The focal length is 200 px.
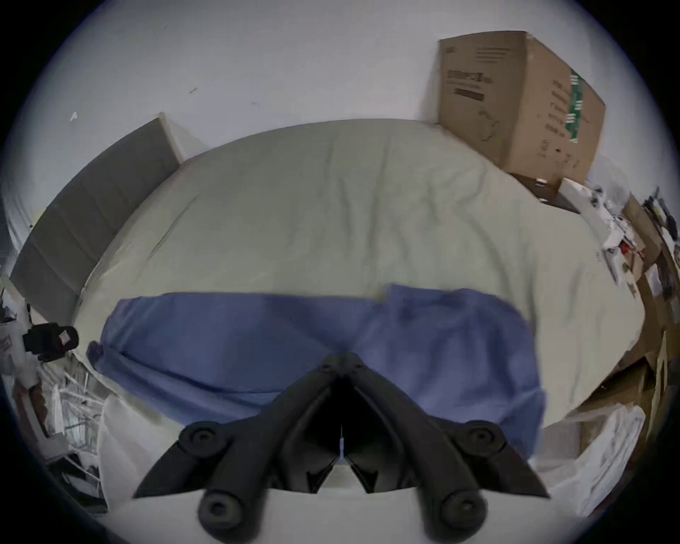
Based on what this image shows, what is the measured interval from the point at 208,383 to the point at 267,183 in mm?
411

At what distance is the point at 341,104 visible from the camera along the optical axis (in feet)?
2.48

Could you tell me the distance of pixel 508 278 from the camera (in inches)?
8.43

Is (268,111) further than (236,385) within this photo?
Yes

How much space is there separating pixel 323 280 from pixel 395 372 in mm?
133

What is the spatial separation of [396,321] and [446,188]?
1.027 feet

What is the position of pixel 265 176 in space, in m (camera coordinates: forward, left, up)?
(0.445, 0.187, 0.240)

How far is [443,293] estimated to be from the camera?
0.704ft

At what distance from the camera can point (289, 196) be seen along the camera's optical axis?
0.37m

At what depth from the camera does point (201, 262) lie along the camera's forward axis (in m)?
0.28

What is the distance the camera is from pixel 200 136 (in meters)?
0.80

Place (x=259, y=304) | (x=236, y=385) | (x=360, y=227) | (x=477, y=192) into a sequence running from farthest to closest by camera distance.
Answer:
1. (x=477, y=192)
2. (x=360, y=227)
3. (x=259, y=304)
4. (x=236, y=385)

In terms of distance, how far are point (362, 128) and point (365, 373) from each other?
0.85 metres

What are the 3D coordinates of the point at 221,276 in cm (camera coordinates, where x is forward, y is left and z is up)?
(26.2, 17.3, -0.6)

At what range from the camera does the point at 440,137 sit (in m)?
0.59

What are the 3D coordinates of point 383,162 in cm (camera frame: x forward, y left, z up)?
(43.2, -10.4, 26.4)

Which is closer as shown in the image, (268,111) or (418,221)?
(418,221)

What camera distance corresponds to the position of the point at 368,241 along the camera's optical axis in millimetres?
275

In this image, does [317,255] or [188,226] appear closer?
[317,255]

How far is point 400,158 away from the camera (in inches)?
17.66

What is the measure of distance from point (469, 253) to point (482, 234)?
0.194ft

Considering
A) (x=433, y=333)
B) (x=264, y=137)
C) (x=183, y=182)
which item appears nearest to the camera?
(x=433, y=333)

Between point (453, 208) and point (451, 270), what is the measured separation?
14.4cm
